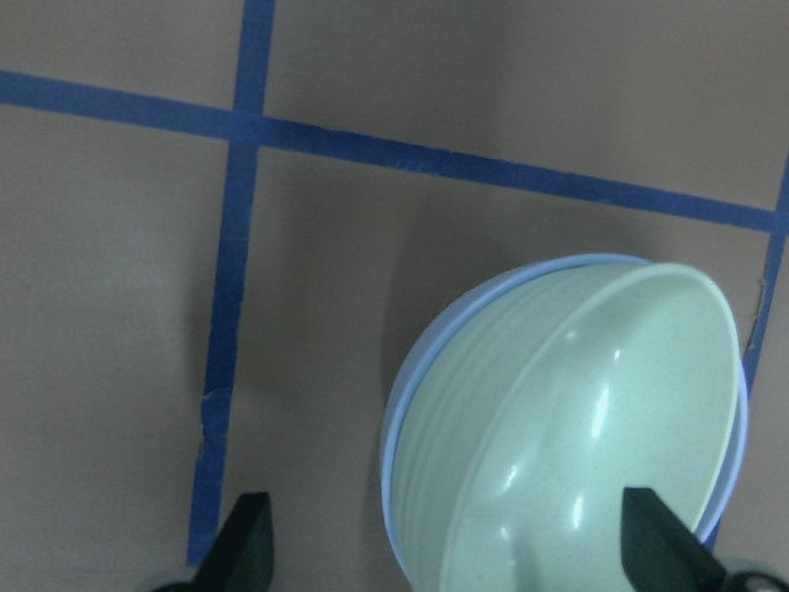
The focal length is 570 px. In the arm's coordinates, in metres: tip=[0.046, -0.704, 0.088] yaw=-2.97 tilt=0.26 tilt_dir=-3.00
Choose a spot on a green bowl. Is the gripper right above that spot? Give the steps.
Green bowl: at (587, 385)
Spot straight below the gripper: (442, 503)
Gap right in the picture ≈ 0.079 m
Gap up in the picture ≈ 0.013 m
Picture right, in the arm's axes = (cos(yaw), sin(yaw)) = (cos(-2.97), sin(-2.97)) = (-0.985, -0.171)
Picture up, in the arm's axes = (-sin(yaw), cos(yaw)) = (0.171, -0.985)
Move = gap right * picture right + gap up * picture up = 0.079 * (-0.985, -0.171) + 0.013 * (0.171, -0.985) = (-0.076, -0.026) m
Goal = tip + move = (0.046, -0.704) + (-0.076, -0.026) = (-0.030, -0.730) m
Length of the move = sqrt((-0.076)^2 + (-0.026)^2) = 0.080 m
Lined up (within 0.02 m)? 0.080 >= 0.02, so no
